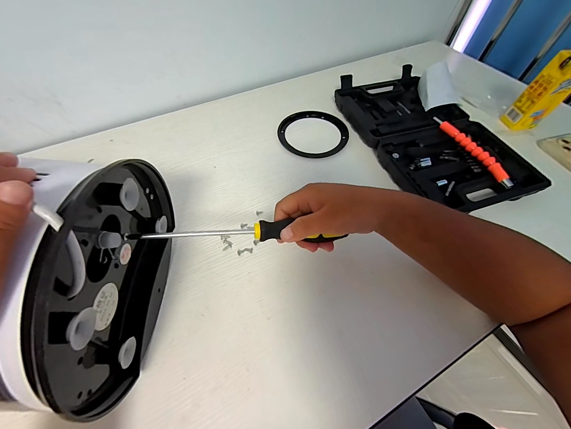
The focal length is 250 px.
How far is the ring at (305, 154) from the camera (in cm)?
48.4
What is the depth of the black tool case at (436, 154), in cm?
45.0
